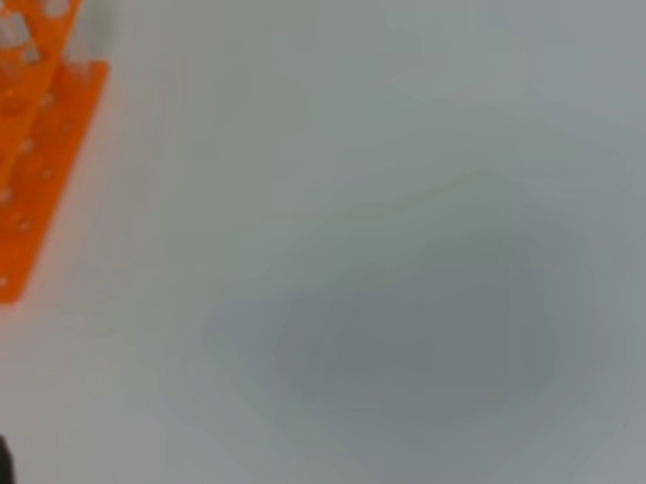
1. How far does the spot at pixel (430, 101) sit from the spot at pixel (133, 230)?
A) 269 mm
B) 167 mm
B
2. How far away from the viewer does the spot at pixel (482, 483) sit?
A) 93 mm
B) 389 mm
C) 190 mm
B
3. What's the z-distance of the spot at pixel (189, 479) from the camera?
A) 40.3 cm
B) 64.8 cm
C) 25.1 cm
A
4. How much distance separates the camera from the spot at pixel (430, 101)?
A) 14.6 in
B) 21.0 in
B
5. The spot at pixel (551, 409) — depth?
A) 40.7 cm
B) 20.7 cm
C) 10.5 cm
A
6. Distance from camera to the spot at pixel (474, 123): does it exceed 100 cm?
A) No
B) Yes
A
